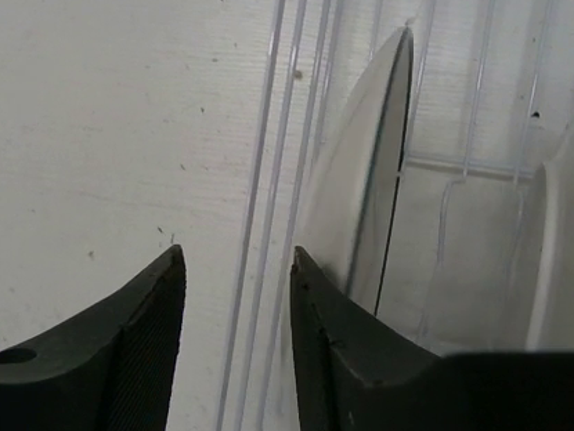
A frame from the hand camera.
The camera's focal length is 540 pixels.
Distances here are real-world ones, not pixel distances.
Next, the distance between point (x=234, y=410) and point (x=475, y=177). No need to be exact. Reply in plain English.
Point (x=234, y=410) and point (x=475, y=177) sit about 217 mm from each other.
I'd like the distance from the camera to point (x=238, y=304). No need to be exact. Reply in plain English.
The photo places point (x=238, y=304) at a depth of 359 mm.
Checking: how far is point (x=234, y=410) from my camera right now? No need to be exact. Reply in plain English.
Point (x=234, y=410) sits 366 mm from the camera.
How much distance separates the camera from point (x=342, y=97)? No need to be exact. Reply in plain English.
Point (x=342, y=97) sits 340 mm from the camera.
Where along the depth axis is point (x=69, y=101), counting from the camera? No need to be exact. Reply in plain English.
Point (x=69, y=101) is at a depth of 370 mm.
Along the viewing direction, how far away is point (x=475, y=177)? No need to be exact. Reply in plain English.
The camera is separated from point (x=475, y=177) by 330 mm.
